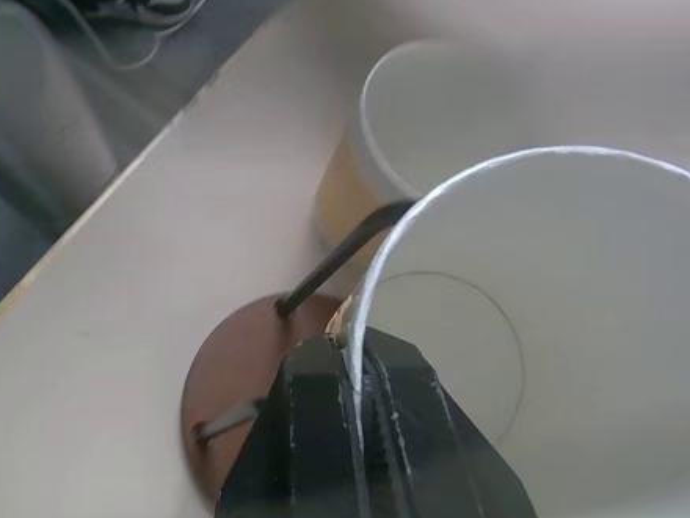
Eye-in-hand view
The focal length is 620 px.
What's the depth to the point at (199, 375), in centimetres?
Estimated at 24.1 centimetres.
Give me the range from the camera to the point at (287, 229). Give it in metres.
About 0.286 metres from the camera.
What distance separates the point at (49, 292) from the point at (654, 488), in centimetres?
approx 21.2 centimetres
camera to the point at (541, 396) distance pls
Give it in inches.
Approximately 6.0 inches.
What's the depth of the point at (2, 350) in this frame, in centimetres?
I'd estimate 22.0 centimetres.
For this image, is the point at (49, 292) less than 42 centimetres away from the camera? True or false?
true
